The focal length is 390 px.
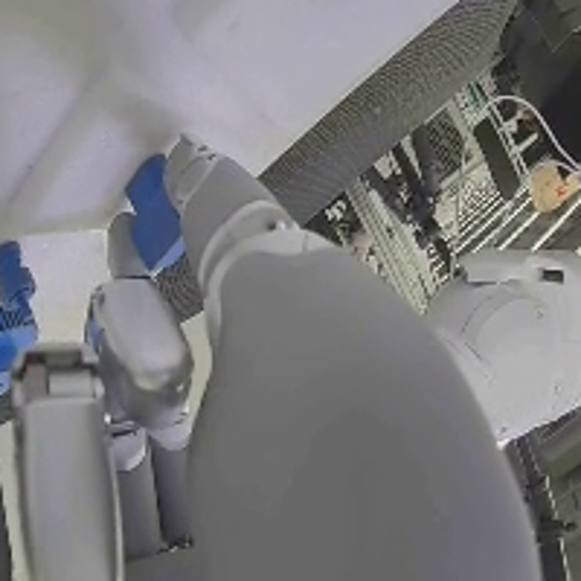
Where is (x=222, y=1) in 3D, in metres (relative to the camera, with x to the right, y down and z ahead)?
(-0.016, -0.060, 0.090)

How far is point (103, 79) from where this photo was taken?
3.32 inches

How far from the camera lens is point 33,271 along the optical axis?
13.4 centimetres

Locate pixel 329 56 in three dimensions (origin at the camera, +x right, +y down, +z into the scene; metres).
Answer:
(0.018, -0.078, 0.156)

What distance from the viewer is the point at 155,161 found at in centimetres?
13.0

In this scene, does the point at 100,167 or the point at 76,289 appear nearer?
the point at 100,167

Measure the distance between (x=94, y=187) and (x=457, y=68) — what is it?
0.43 metres

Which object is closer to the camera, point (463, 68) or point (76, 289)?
point (76, 289)

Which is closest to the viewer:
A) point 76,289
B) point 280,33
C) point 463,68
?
point 280,33

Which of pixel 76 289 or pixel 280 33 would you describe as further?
pixel 76 289

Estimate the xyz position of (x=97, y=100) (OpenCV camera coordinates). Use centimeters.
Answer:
(-4.8, -4.0, 8.9)

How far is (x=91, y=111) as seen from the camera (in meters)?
0.09

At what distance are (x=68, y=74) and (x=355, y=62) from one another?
13.9 centimetres

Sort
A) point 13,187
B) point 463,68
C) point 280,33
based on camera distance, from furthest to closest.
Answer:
point 463,68 > point 280,33 > point 13,187

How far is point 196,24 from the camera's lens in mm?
91

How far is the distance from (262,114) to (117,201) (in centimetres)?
6.7

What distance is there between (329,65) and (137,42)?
0.10 m

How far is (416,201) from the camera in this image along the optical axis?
745 mm

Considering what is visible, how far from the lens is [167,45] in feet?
0.30

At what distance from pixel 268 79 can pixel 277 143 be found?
62 mm

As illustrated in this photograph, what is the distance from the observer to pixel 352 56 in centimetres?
16.8

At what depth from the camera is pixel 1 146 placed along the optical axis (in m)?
0.07

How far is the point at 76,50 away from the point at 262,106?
0.09 metres
